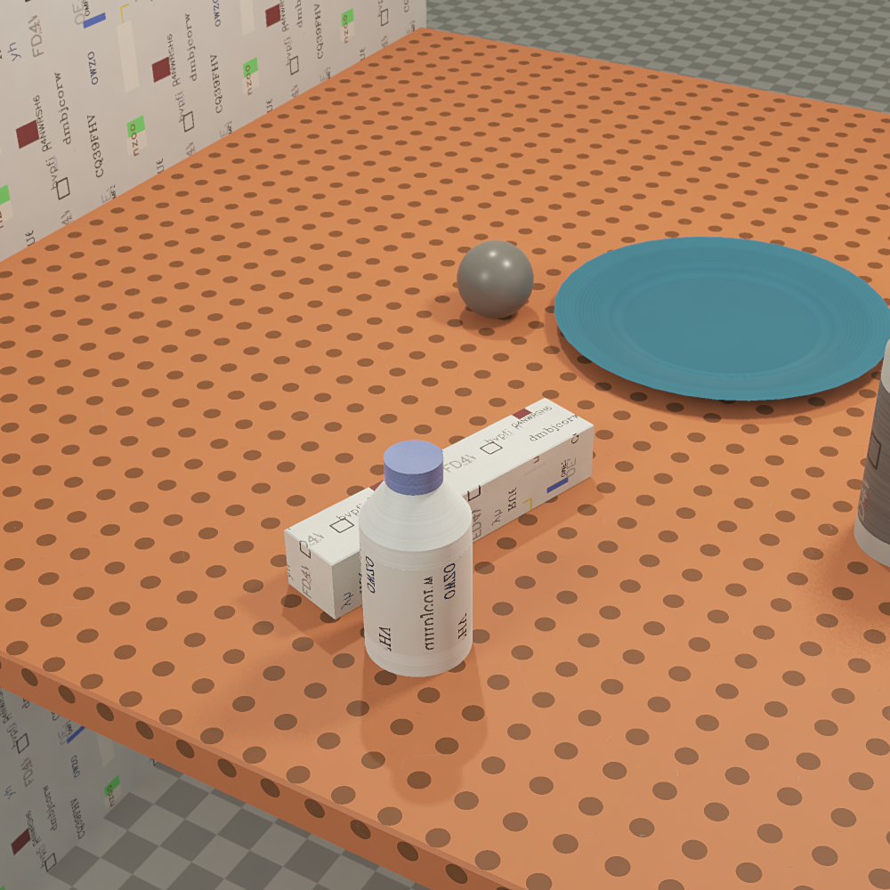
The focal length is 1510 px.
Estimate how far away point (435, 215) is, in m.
1.263
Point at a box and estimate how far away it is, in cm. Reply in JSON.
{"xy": [478, 469], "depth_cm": 88.7}
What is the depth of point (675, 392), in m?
1.001
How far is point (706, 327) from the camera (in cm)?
109.4
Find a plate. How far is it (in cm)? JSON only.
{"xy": [724, 318], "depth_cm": 110.5}
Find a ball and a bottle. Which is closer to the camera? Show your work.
Ball: at (495, 279), depth ≈ 107.9 cm
Bottle: at (416, 565), depth ≈ 75.7 cm
Depths: 75.7 < 107.9
Closer to the camera: bottle
